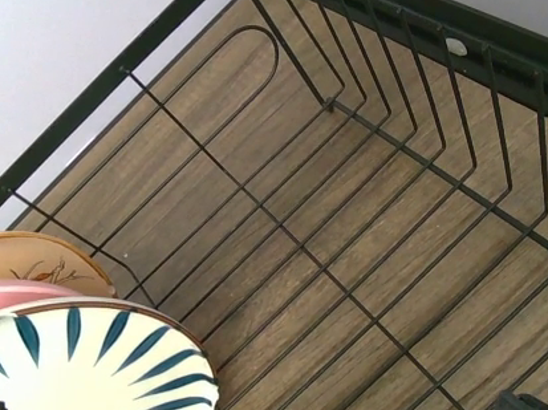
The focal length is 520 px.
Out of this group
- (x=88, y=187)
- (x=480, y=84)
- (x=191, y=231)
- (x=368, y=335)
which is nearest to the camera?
(x=368, y=335)

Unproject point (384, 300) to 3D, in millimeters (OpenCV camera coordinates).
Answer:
(73, 64, 345)

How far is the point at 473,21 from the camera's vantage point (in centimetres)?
22.7

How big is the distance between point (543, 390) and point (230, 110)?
35.0 cm

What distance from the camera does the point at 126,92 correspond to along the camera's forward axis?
0.60 m

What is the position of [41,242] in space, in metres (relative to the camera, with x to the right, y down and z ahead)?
(-0.146, 0.023, 0.315)

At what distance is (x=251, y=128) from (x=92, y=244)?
0.18 meters

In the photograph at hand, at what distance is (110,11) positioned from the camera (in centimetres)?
55.3

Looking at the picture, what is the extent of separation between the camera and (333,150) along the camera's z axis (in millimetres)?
425

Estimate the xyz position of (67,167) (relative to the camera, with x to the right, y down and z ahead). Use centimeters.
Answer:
(-23.7, -4.2, 58.1)

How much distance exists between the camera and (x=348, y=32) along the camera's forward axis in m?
0.48

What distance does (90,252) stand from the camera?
497mm

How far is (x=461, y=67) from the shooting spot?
0.41m

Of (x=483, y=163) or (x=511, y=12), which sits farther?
(x=511, y=12)

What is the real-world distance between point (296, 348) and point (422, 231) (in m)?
0.12

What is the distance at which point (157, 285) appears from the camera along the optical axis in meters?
0.44

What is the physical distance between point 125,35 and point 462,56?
35.6 cm

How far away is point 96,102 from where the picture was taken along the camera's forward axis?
34.8 cm

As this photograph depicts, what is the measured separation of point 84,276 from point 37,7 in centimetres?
31.5

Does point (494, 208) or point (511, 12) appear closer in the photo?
point (494, 208)

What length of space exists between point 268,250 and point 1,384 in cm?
21.0

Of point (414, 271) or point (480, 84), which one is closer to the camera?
point (414, 271)

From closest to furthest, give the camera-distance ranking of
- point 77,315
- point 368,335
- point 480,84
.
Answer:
point 77,315 < point 368,335 < point 480,84
